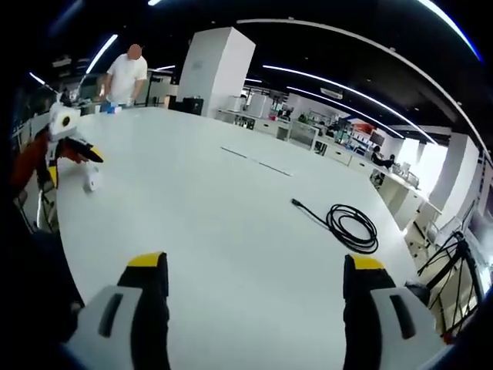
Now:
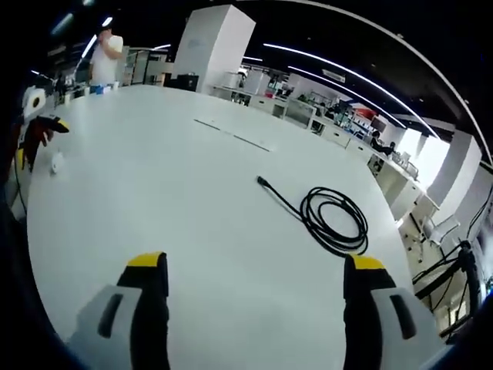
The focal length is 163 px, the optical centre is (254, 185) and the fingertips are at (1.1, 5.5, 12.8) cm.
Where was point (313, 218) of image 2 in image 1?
[337, 227]
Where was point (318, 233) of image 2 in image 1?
[343, 238]
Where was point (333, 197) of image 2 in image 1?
[347, 212]
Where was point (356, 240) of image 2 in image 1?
[369, 241]
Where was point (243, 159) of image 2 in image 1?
[274, 185]
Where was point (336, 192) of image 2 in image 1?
[349, 207]
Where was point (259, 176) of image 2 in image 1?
[293, 199]
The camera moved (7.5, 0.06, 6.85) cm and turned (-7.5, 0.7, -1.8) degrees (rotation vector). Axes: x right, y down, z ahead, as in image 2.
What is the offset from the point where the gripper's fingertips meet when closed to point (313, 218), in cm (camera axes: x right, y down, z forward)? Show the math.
Match in image 1: (337, 227)
Lens distortion: too large to triangulate
Depth by eye ≈ 25.9 cm
Right of the camera ≈ 10.0 cm
Down from the camera ≈ 5.5 cm
Offset = (right, down, depth) - fingertips = (10.0, 5.5, 25.9) - (1.1, 5.5, 12.8) = (8.9, 0.0, 13.1) cm
Between the fingers? no
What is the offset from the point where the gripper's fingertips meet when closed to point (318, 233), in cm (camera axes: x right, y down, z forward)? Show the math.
Match in image 1: (343, 238)
Lens distortion: too large to triangulate
Depth by eye ≈ 23.1 cm
Right of the camera ≈ 9.9 cm
Down from the camera ≈ 7.5 cm
Offset = (right, down, depth) - fingertips = (9.9, 7.5, 23.1) - (1.1, 5.5, 12.8) = (8.8, 2.0, 10.3) cm
Between the fingers? no
